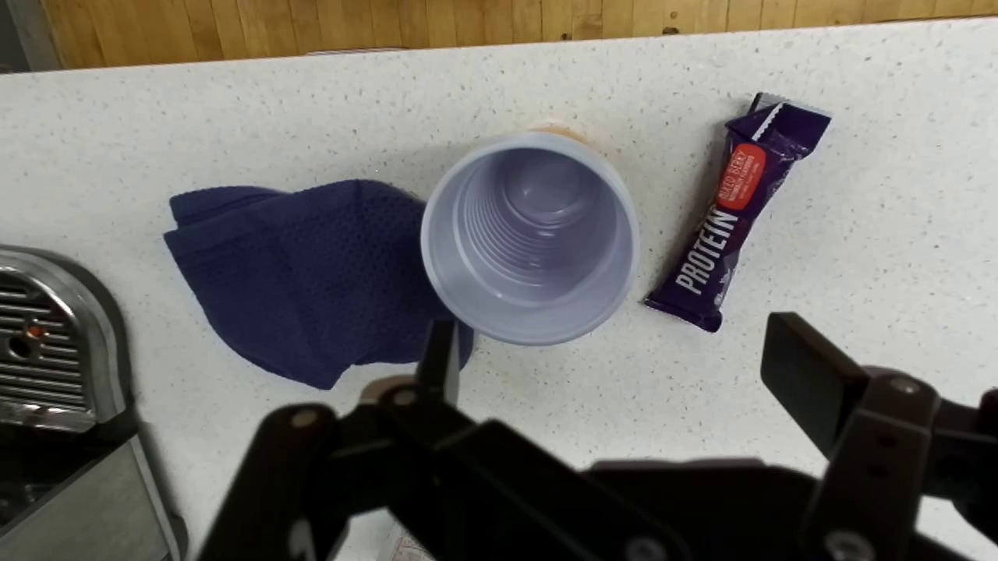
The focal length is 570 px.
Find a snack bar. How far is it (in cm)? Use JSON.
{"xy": [724, 225], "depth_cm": 32.9}
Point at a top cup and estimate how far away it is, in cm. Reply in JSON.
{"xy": [538, 225], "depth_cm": 35.5}
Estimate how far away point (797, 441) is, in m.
0.411
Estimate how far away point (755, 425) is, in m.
0.411
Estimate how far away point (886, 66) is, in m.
0.311
